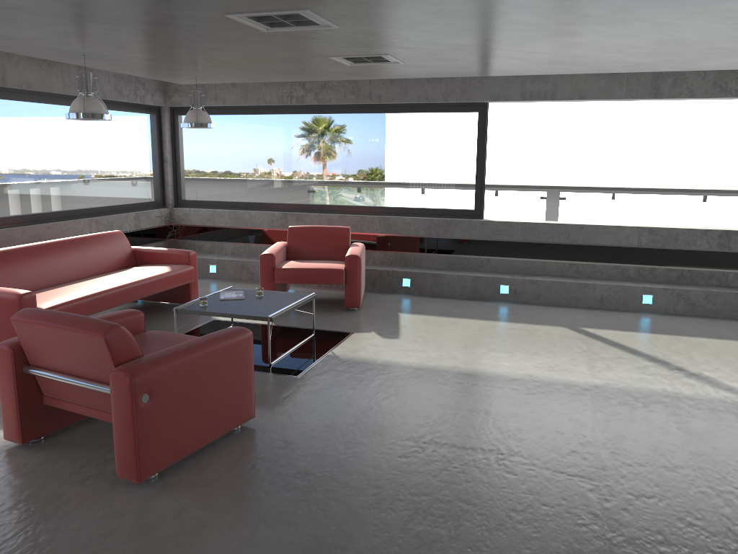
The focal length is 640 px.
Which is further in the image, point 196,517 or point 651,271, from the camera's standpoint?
point 651,271

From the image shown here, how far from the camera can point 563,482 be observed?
3.58 metres

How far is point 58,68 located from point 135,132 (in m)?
1.67

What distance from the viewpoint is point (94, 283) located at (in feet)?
20.6

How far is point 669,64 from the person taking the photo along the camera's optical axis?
5.95 metres

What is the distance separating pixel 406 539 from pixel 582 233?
19.1ft

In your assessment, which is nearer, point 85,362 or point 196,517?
point 196,517

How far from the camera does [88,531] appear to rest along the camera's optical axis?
3.07m

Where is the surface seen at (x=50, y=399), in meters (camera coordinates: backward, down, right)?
(-3.94, 0.75, -1.96)

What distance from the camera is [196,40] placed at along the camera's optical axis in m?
4.90

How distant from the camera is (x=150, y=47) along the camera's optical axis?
5.25 metres

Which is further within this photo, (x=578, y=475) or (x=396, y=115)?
(x=396, y=115)

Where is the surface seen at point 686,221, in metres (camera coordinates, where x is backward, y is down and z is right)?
(-9.81, -0.86, 4.88)

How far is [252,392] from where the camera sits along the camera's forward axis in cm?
425

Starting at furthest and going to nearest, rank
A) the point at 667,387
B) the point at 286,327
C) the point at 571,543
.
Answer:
the point at 286,327, the point at 667,387, the point at 571,543

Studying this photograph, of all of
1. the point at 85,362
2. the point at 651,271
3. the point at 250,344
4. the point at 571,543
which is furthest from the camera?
the point at 651,271

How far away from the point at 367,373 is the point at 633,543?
268 cm

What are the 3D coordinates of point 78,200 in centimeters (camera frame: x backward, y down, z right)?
(-809, -96, -367)

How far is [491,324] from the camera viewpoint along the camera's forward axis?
22.6 feet

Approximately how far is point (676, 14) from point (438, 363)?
3.17 metres

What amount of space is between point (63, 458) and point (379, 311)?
418 centimetres

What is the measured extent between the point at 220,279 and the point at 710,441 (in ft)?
22.2

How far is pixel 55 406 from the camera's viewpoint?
393 cm
